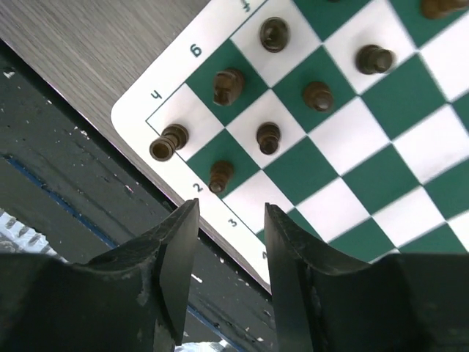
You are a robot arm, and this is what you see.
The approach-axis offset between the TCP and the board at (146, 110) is 6.7 centimetres.
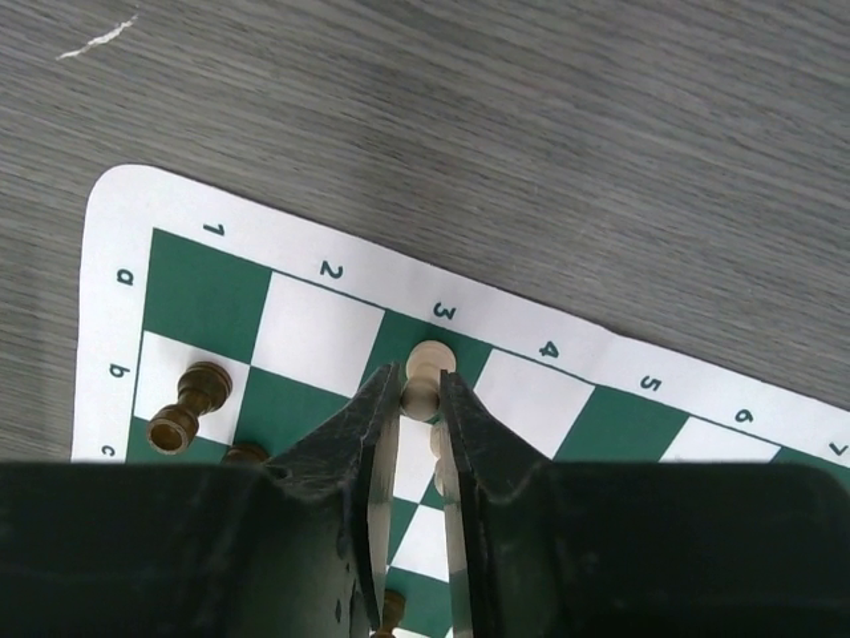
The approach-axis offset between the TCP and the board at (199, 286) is 3.0 centimetres.
